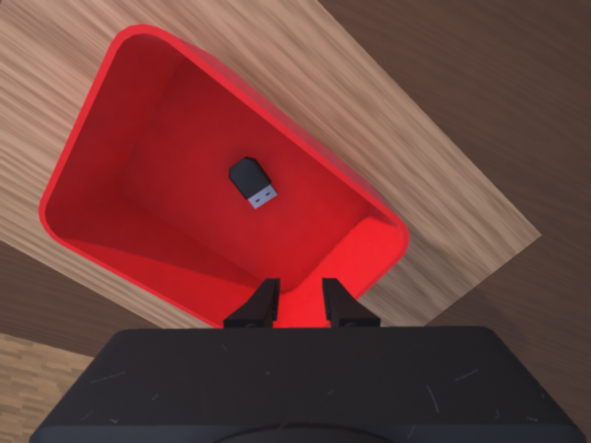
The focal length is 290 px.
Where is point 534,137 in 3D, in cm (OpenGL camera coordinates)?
(20.6, 7.3, -24.8)

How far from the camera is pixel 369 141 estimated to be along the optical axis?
0.25m

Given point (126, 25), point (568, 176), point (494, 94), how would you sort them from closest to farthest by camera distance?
1. point (126, 25)
2. point (494, 94)
3. point (568, 176)

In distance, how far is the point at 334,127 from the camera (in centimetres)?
24.3

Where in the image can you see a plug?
(252, 181)

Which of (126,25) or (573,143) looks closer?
(126,25)

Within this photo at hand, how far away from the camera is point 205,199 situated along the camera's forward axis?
0.869ft

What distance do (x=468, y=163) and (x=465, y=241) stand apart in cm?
8.0

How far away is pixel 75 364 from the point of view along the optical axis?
58.15 inches

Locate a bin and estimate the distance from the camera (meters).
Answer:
(182,198), 0.264 meters

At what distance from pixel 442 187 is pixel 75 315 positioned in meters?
0.41

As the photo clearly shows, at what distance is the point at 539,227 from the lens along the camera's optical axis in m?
0.28

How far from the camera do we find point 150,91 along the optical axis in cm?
20.7

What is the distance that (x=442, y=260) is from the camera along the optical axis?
29.7cm

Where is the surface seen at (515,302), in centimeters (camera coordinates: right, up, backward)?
(24.5, -9.0, -32.0)

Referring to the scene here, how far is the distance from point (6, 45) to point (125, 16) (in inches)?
3.78

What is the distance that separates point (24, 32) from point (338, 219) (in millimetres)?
285

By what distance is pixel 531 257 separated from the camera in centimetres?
29.7

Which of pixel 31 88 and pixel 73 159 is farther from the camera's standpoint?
pixel 31 88
